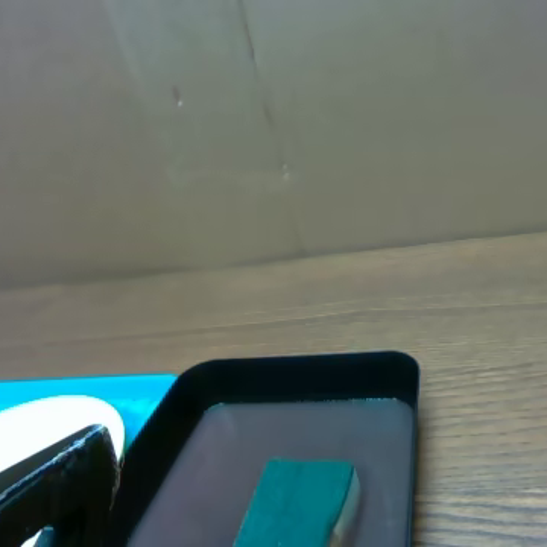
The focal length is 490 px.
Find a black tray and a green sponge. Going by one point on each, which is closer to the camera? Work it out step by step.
Black tray: pixel (356, 379), depth ≈ 37.2 cm
Green sponge: pixel (301, 511), depth ≈ 26.5 cm
Depths: 26.5 < 37.2
Answer: green sponge
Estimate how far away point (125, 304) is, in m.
0.625
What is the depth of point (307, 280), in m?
0.591
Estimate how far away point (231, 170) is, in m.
0.614
